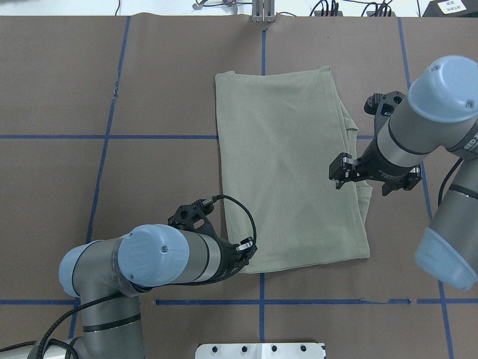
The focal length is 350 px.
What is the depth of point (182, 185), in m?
0.85
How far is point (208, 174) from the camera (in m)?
0.86
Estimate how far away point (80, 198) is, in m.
0.83
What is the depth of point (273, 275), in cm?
77.7
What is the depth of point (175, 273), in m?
0.44
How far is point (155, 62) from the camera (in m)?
0.98
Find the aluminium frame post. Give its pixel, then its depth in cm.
(263, 11), 99.1 cm
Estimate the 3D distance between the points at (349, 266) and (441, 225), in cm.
39.3
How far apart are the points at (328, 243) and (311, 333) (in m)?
0.19
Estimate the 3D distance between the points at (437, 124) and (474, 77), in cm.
6.0
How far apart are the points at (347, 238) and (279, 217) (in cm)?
16.3
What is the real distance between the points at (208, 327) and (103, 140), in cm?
53.2
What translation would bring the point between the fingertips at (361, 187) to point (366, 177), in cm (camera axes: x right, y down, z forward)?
-1.3, -1.9, -8.6
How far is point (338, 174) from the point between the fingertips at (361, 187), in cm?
9.3
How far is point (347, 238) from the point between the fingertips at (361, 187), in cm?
16.3
